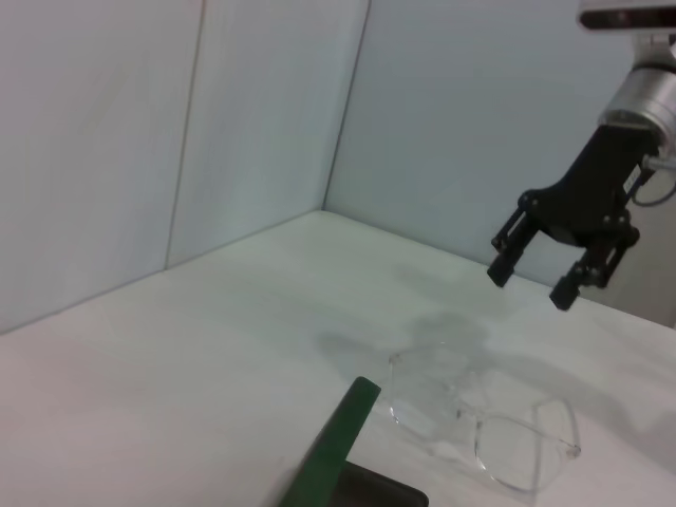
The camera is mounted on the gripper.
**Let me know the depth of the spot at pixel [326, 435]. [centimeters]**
~32.4 cm

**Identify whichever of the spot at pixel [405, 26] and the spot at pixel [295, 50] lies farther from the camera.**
The spot at pixel [405, 26]

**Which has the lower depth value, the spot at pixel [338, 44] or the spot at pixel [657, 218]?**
The spot at pixel [338, 44]

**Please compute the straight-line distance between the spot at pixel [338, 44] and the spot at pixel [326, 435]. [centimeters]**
~63.1 cm

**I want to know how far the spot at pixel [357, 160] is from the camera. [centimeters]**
~95.1 cm

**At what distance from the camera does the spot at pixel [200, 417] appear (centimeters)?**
~44.5 cm

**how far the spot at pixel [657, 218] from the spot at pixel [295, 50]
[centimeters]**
~78.4 cm

